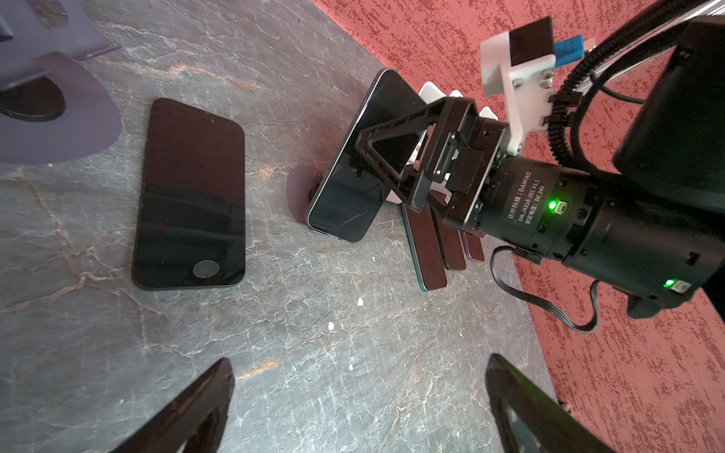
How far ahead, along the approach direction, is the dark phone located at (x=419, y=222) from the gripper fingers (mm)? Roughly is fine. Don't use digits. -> Three hundred seventeen millimetres.
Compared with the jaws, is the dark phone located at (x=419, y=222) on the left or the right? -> Right.
